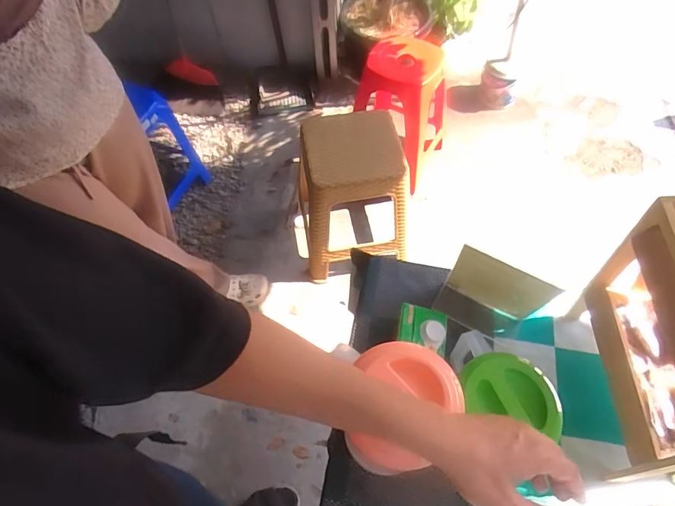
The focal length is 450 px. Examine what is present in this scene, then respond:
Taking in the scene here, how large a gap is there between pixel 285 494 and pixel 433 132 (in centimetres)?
133.9

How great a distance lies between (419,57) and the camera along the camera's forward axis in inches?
58.17

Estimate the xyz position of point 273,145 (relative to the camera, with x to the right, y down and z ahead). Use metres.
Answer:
(-0.267, -0.451, 1.896)

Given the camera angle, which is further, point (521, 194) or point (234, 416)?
point (521, 194)

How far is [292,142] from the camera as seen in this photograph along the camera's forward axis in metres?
1.848

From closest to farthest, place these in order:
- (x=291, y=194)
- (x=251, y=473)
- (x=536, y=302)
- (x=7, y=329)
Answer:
(x=7, y=329)
(x=536, y=302)
(x=251, y=473)
(x=291, y=194)

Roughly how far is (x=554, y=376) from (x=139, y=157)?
3.071 ft

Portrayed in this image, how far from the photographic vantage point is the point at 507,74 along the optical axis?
1748mm

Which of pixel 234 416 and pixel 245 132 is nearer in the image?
pixel 234 416

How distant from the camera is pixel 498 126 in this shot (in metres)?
1.817

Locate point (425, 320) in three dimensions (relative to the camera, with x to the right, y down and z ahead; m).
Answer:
(0.131, 0.099, 0.664)

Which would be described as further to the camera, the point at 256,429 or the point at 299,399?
the point at 256,429

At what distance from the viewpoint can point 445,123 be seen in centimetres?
181.3

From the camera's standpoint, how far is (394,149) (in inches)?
47.28

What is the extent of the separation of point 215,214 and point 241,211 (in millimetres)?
98

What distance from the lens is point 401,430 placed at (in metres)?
0.376

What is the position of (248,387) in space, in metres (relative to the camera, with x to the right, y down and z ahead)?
(-0.075, 0.114, 0.386)

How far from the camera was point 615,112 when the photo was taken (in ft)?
6.078

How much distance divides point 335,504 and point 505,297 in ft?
1.351

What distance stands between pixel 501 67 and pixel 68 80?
1498mm

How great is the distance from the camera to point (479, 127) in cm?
183.2

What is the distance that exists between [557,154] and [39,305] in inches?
73.19

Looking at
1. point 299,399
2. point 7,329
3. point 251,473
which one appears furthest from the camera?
point 251,473
